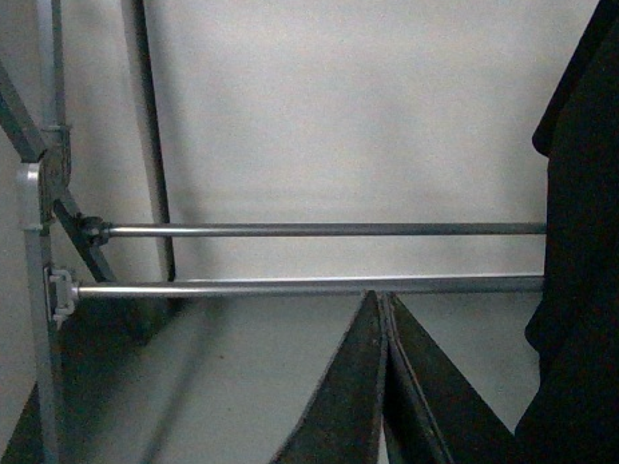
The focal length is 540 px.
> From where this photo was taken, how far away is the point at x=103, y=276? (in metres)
1.177 metres
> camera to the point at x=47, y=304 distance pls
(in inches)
34.4 inches
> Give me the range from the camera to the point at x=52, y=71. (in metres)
0.862 metres
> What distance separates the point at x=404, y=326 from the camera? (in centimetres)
8.7 centimetres
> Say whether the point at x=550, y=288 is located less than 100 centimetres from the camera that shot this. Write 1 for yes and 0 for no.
1
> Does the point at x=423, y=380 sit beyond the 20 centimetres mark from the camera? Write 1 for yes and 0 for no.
0
